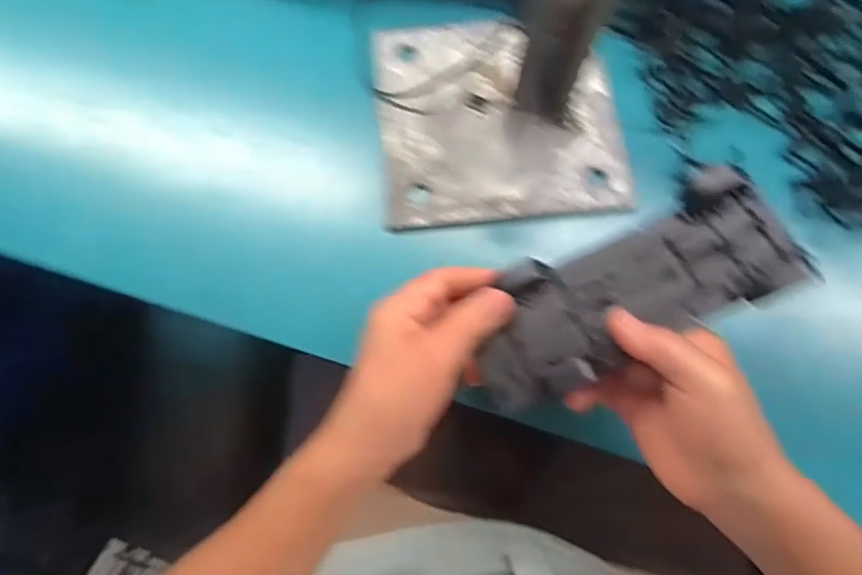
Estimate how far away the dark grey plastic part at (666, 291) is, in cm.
32.9
